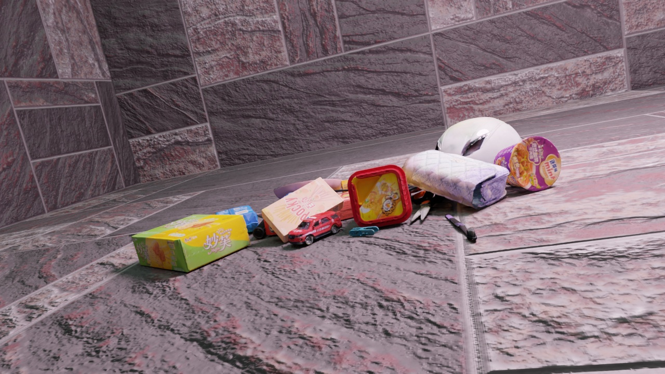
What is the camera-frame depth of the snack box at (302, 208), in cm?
100.5
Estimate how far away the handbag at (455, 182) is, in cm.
98.1
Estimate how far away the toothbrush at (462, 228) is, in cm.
81.9
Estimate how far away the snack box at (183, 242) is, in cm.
100.6
